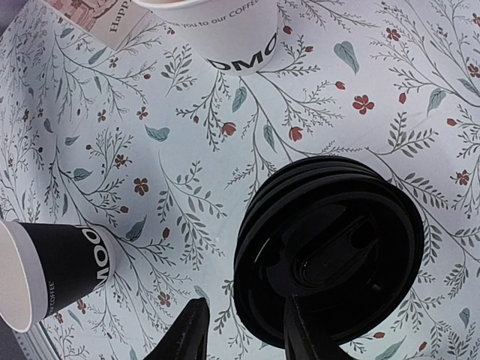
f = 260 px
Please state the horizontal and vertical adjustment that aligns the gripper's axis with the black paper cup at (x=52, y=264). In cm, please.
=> Left 13.4 centimetres, down 2.7 centimetres.
